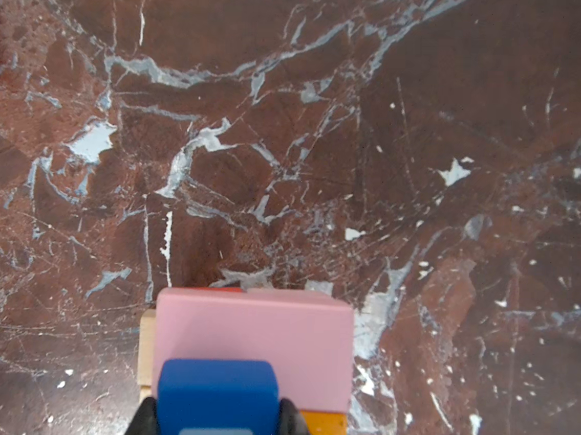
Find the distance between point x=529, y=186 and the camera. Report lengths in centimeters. 17 centimeters
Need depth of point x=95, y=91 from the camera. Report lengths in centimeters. 14 centimeters
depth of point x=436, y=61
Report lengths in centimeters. 17 centimeters
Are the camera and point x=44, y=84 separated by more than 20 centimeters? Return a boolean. False
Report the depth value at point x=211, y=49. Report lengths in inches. 6 inches
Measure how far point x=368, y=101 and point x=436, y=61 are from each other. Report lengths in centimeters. 3 centimeters
